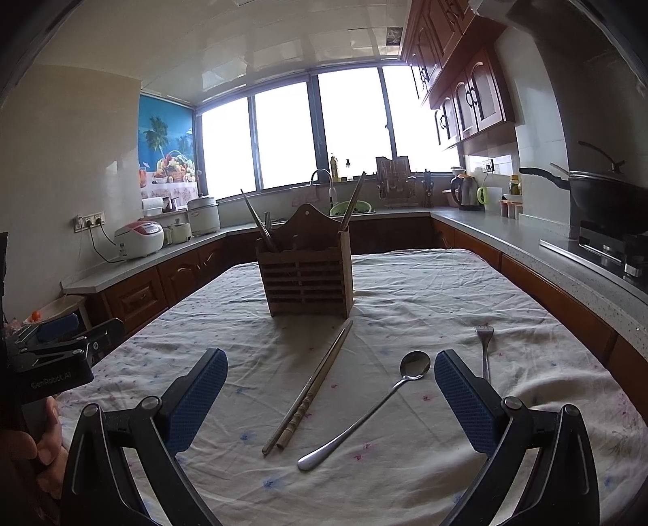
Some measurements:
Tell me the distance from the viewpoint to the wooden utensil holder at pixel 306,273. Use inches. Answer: 15.6 in.
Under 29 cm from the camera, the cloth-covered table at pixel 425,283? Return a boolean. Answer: False
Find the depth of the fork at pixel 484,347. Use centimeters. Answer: 25.9 cm.
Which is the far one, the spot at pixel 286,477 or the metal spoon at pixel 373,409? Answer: The metal spoon at pixel 373,409.
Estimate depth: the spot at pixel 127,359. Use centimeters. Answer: 30.5 cm.
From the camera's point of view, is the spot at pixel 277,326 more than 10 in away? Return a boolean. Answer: True
